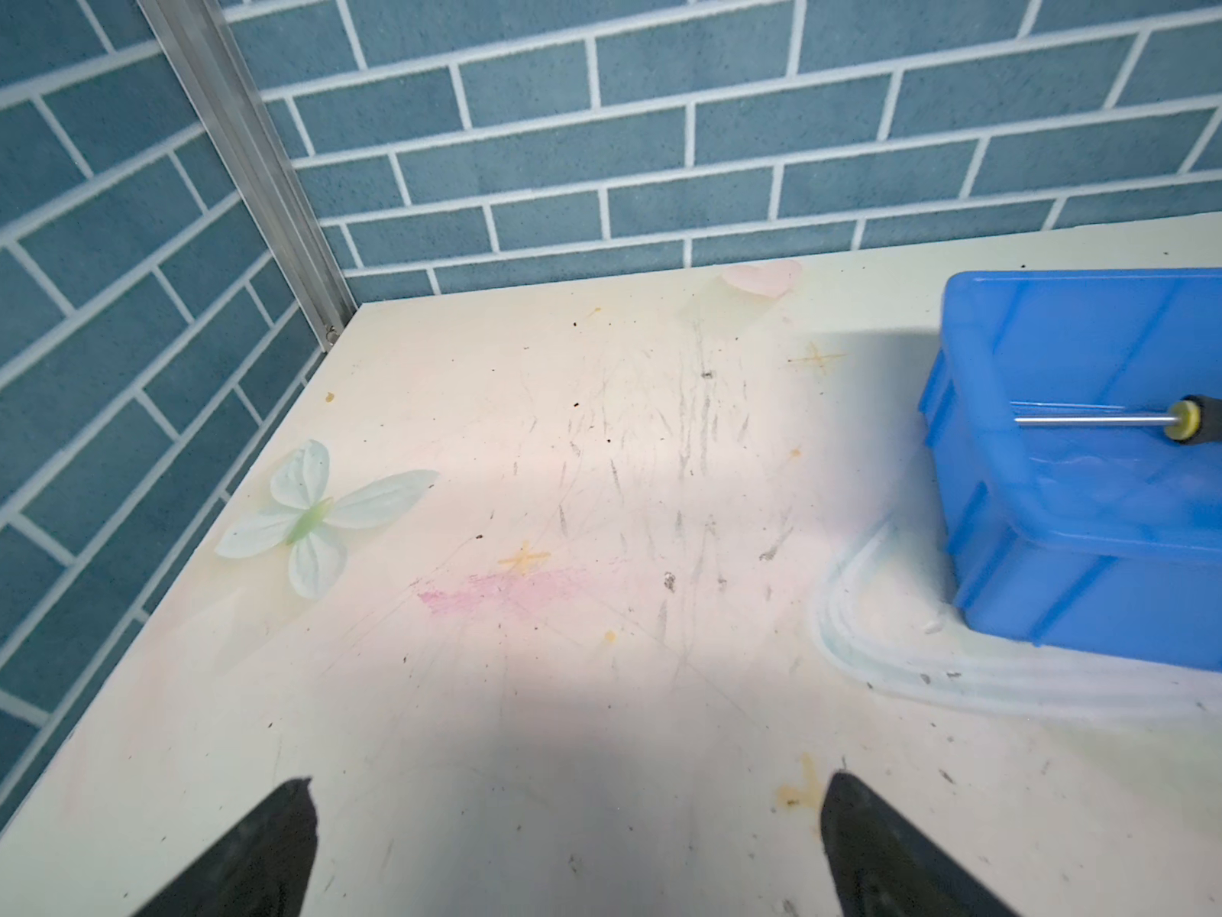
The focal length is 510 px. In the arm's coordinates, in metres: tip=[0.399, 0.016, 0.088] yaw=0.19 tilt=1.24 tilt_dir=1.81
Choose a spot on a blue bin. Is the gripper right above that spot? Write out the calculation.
Blue bin: at (1135, 545)
Where the gripper would land: (605, 866)
Error right in the image ≈ 0.147 m
Error up in the image ≈ 0.051 m
Image right, in the arm's axes = (cos(yaw), sin(yaw)) = (cos(0.19), sin(0.19)) = (0.982, 0.189)
Image up, in the arm's axes = (-sin(yaw), cos(yaw)) = (-0.189, 0.982)
Move = error right * image right + error up * image up = 0.147 * (0.982, 0.189) + 0.051 * (-0.189, 0.982) = (0.135, 0.078) m
Target = tip + move = (0.399, 0.016) + (0.135, 0.078) = (0.534, 0.094) m
Length of the move = sqrt(0.135^2 + 0.078^2) = 0.156 m
Lined up (within 0.02 m)? 0.156 >= 0.02, so no
